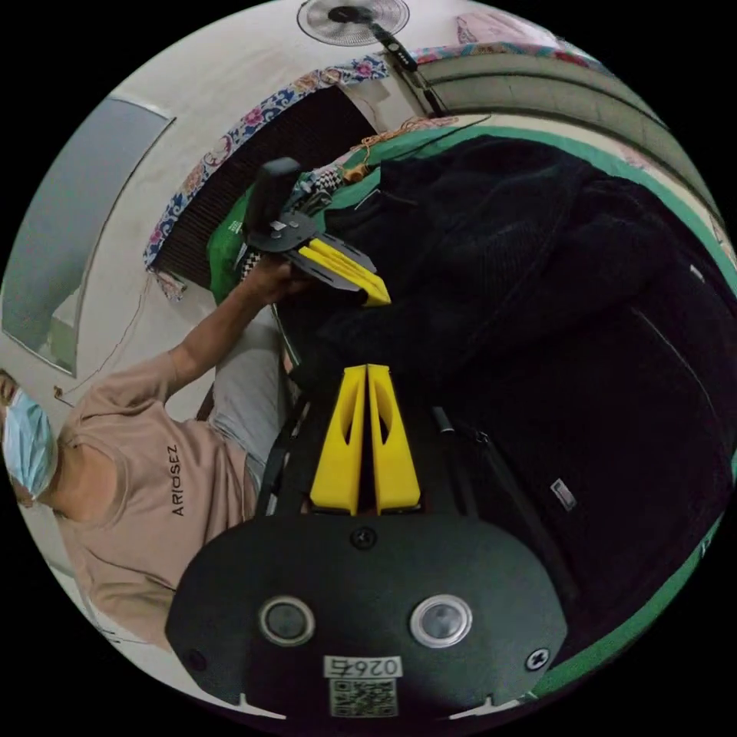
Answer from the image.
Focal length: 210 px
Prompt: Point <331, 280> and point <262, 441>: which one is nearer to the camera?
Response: point <331, 280>

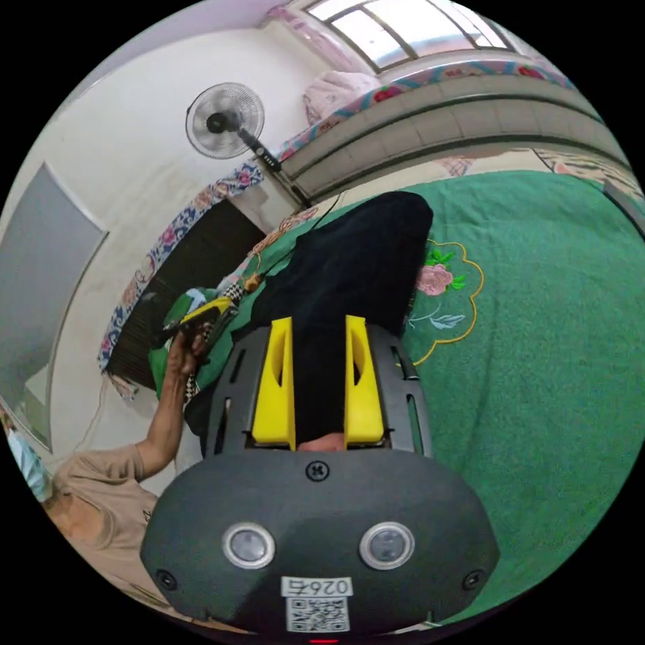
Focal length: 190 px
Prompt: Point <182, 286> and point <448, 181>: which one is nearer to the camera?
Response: point <448, 181>

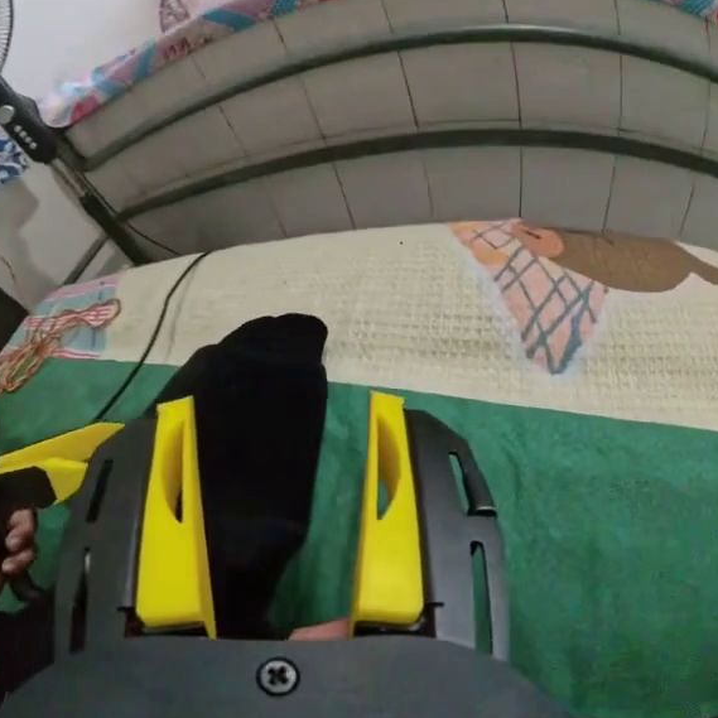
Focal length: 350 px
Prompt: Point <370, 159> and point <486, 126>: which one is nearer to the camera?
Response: point <486, 126>

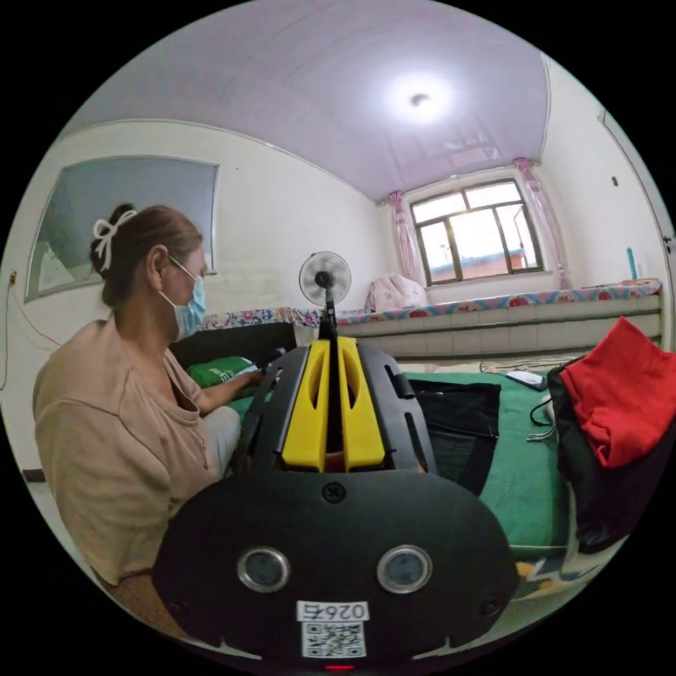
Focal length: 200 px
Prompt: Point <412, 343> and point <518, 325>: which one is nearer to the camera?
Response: point <518, 325>

